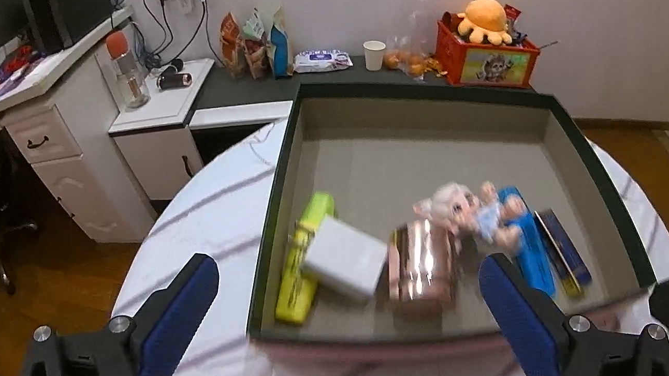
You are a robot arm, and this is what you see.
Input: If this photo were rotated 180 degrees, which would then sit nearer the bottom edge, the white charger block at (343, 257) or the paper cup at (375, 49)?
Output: The paper cup.
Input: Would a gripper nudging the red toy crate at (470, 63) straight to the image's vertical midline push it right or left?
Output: Left.
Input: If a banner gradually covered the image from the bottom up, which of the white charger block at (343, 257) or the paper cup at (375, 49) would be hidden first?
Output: The white charger block.
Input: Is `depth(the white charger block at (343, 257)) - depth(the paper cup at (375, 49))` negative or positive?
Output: Negative.
